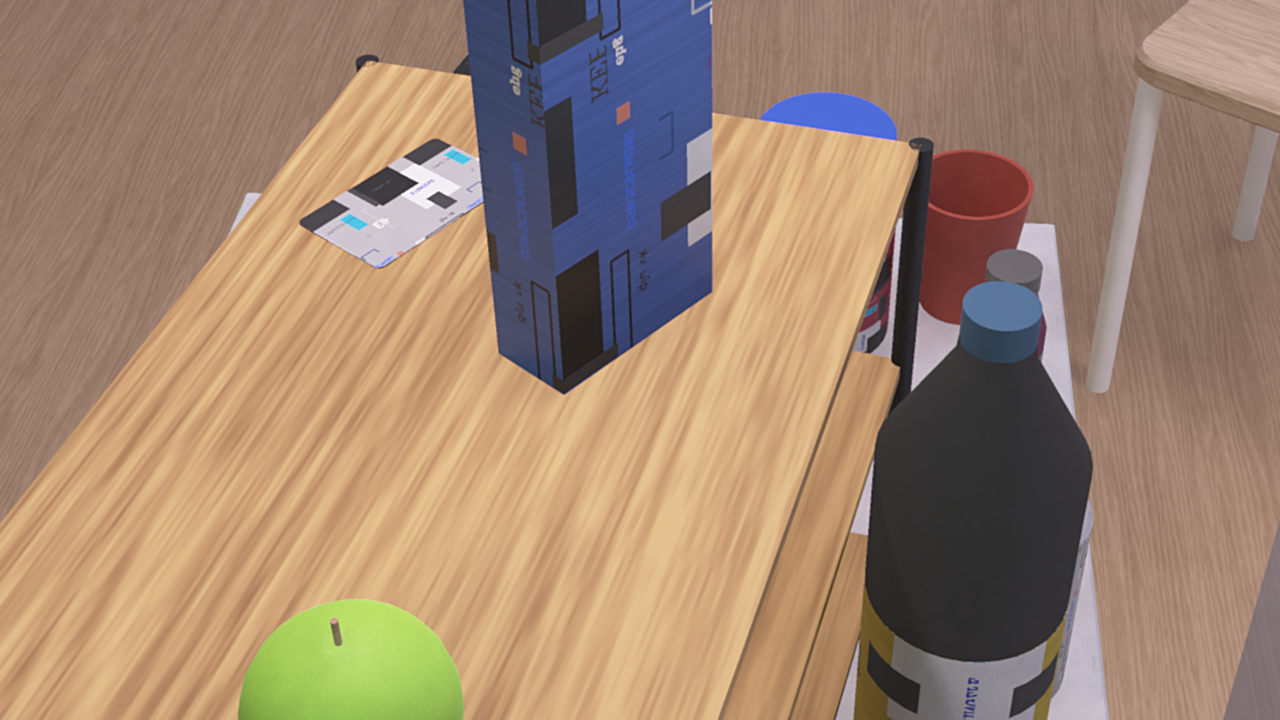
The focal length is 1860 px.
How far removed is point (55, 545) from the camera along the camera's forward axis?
678 millimetres

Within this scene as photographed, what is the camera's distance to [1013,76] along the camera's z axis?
2.75 metres

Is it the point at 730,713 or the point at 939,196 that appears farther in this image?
the point at 939,196

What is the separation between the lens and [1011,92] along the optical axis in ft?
8.90

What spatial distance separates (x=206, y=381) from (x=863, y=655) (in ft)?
1.02

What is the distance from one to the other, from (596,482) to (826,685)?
12.06 inches

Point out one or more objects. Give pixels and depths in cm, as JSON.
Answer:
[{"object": "card", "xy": [401, 204], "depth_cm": 83.2}, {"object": "cup", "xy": [967, 236], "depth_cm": 112.3}]

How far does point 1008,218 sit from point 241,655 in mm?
628

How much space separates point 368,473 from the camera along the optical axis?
0.70 meters

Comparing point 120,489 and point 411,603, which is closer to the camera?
point 411,603

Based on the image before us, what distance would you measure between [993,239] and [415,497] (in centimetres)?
54.1

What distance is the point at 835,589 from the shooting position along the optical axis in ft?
3.29

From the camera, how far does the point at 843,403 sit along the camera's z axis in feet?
3.02

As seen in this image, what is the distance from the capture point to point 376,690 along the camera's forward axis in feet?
1.80

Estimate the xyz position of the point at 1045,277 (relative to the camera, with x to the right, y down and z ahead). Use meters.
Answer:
(0.265, -0.054, 1.214)

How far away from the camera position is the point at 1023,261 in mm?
1009

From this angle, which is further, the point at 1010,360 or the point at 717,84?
the point at 717,84

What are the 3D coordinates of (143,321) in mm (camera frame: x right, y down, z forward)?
(-633, -49, 2366)
